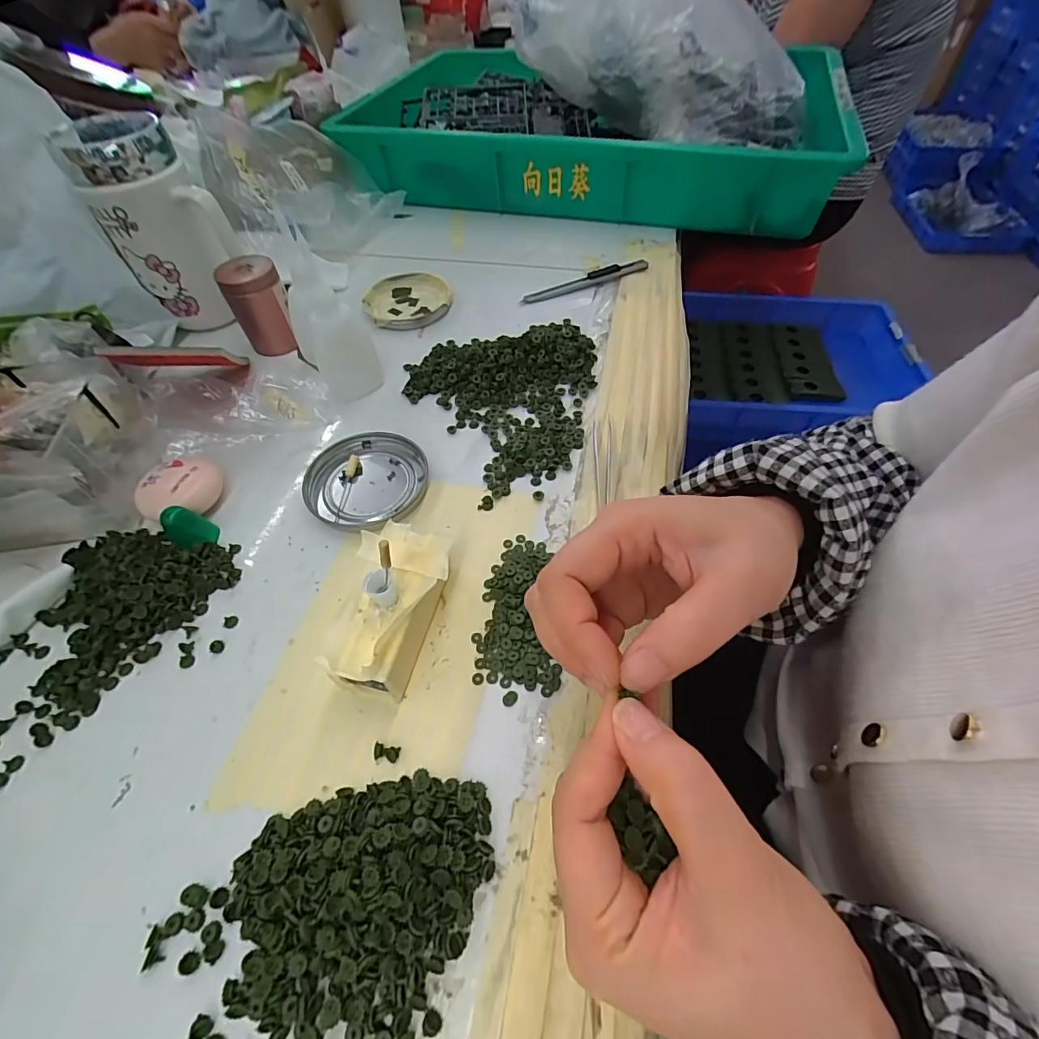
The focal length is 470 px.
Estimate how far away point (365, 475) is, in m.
0.31
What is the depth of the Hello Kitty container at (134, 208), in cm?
37.9
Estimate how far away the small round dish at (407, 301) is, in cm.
44.1
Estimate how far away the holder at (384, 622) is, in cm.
24.4
